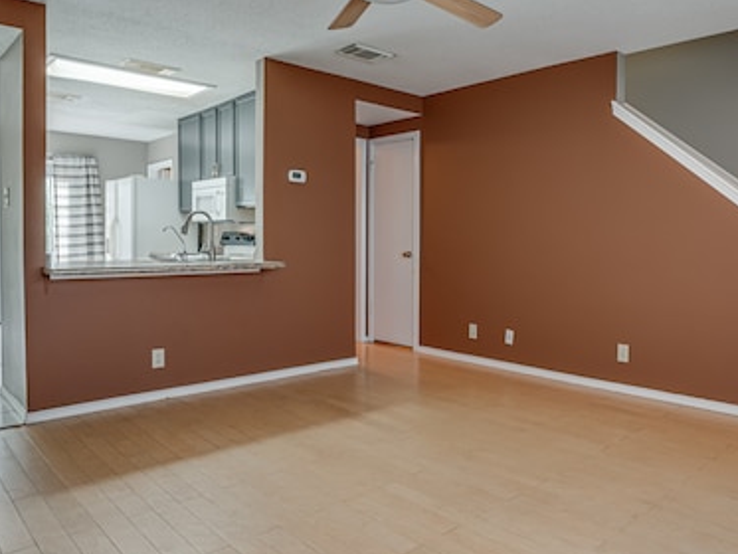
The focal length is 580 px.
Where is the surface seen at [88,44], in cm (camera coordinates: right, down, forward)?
(-194, -164, 414)

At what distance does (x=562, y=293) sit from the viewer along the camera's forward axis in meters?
4.45

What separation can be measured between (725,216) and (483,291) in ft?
6.77

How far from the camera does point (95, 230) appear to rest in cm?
793

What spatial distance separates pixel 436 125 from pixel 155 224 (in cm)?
347

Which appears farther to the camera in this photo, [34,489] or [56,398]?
[56,398]

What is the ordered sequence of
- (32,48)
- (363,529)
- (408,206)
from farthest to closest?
(408,206)
(32,48)
(363,529)

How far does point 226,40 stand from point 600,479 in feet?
11.5

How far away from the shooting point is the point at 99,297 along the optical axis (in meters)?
3.81

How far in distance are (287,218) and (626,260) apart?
257 cm

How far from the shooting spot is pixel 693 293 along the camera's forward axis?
3.70 meters

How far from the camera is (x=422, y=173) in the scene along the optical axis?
5.51 meters

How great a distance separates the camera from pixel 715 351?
3.62m

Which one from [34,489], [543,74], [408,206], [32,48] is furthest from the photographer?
[408,206]

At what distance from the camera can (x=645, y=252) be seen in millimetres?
3922

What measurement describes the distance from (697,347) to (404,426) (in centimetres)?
202

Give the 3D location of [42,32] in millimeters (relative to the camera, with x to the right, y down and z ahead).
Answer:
(-1869, -1423, 3442)

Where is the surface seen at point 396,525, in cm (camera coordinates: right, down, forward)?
(12, 95, 233)

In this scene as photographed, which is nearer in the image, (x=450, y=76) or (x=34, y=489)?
(x=34, y=489)

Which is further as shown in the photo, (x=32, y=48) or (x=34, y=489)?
(x=32, y=48)

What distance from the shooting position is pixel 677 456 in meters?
2.91

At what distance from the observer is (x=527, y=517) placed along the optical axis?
2.34m

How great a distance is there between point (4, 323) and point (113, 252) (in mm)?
3647
